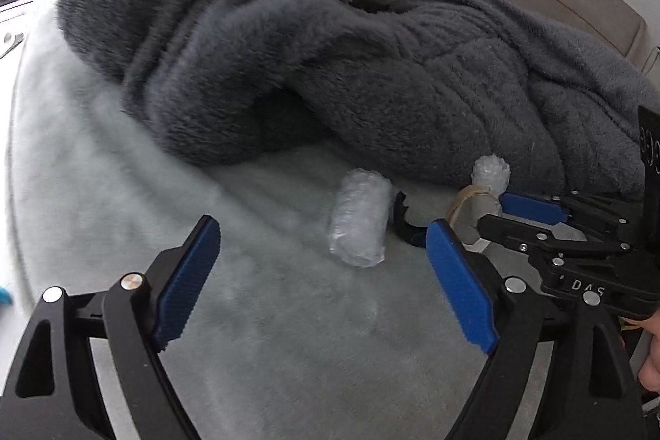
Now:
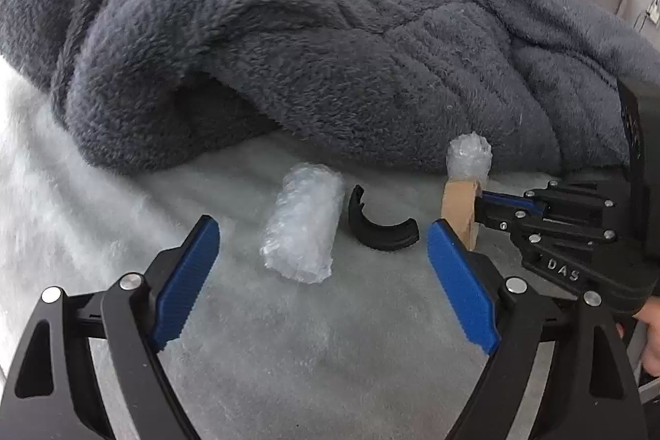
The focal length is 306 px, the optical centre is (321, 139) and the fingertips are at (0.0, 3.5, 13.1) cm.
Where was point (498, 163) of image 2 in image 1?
[512, 182]
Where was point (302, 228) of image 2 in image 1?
[365, 221]
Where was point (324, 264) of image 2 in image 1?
[377, 252]
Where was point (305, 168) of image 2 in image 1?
[363, 173]
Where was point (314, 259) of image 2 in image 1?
[372, 247]
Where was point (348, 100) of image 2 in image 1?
[404, 120]
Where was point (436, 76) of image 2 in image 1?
[466, 104]
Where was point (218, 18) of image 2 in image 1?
[317, 44]
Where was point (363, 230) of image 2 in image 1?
[404, 228]
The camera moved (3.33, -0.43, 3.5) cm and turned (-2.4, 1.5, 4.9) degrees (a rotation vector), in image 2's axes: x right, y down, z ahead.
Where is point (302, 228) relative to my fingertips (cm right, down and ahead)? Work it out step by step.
In image 1: (365, 221)
Lens distortion: small
With the camera's turn undone = (365, 221) rotated by (2.4, -1.5, -4.9) degrees = (363, 204)
Shift in x = 363 − 302 = 61 px
Pixels from centre = 363 − 321 = 42 px
Depth = (focal length × move right − pixels from centre × move ahead) / shift = (306 × 3.33 − 42 × 3.5) / 61 = (1018.98 − 147) / 61 = 871.98 / 61 = 14.3 cm
Right of the camera = (x − centre x) × depth / focal length = (302 − 321) × 14.3 / 306 = -0.9 cm
Down from the camera = (y − centre y) × depth / focal length = (228 − 139) × 14.3 / 306 = 4.2 cm
From the fingertips = (right, down, depth) − fingertips = (-0.9, 4.2, 14.3) − (0.0, 3.5, 13.1) = (-0.9, 0.7, 1.2) cm
Is that point where the fingertips would close? maybe
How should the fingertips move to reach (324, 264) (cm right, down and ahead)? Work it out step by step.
In image 1: (377, 252)
Lens distortion: too large to triangulate
Depth ≈ 14.0 cm
Right of the camera ≈ 0.2 cm
Down from the camera ≈ 6.1 cm
From the fingertips = (right, down, depth) − fingertips = (0.2, 6.1, 14.0) − (0.0, 3.5, 13.1) = (0.2, 2.6, 0.9) cm
Is that point where the fingertips would close? no
